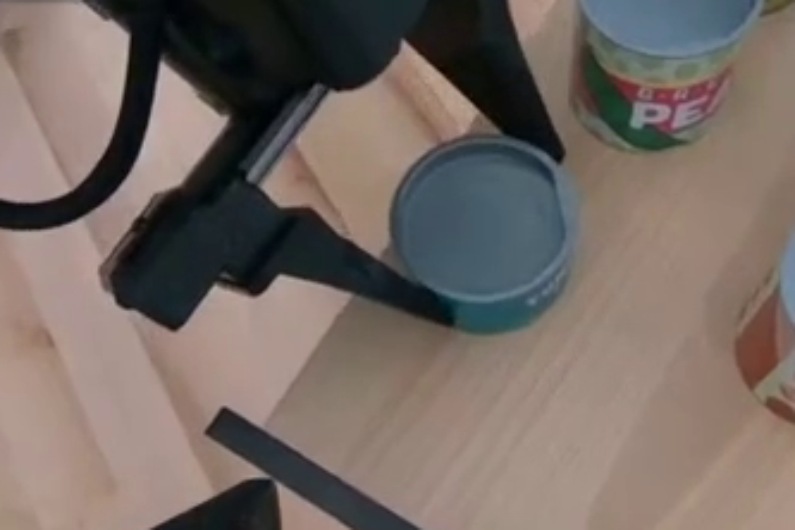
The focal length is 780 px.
The physical width of the grey round lid comes out to 6.4 cm.
The grey round lid has a depth from the camera of 27.3 cm.
